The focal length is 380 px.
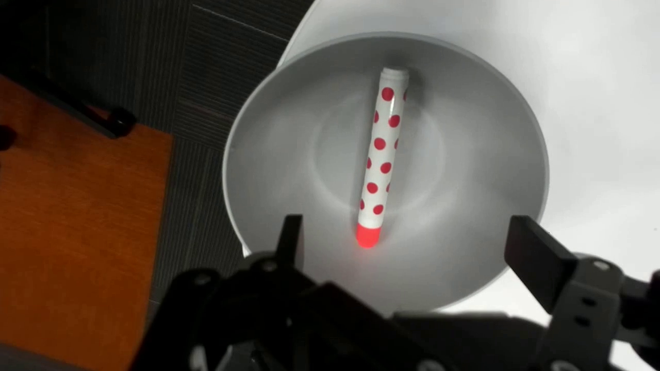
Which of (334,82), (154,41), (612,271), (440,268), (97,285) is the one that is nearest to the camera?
(612,271)

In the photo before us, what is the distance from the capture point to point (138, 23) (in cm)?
95.4

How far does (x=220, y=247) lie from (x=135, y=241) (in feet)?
0.962

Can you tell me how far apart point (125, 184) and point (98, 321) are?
2.167ft

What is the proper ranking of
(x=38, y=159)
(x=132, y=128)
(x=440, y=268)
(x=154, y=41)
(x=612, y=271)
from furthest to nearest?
1. (x=38, y=159)
2. (x=132, y=128)
3. (x=154, y=41)
4. (x=440, y=268)
5. (x=612, y=271)

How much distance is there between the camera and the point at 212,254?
4.141 feet

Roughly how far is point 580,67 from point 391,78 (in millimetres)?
116

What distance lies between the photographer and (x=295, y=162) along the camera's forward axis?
252 mm

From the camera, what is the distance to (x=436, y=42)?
16.3cm

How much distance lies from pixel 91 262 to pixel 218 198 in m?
0.575

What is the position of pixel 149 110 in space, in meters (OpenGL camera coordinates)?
(-0.510, 0.215, -1.055)

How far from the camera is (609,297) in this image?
0.093 meters

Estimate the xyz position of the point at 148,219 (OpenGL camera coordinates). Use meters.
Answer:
(-0.594, -0.103, -1.222)

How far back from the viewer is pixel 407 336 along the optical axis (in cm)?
7.8

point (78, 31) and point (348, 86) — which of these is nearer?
point (348, 86)

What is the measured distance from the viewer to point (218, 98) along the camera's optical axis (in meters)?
1.015

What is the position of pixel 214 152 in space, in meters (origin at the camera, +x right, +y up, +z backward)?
(-0.342, 0.100, -1.090)

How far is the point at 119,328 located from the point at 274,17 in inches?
51.36

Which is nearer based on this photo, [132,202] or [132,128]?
[132,128]

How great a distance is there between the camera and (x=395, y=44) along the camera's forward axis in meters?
0.175

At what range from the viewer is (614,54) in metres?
0.220

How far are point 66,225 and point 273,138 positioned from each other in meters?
1.355
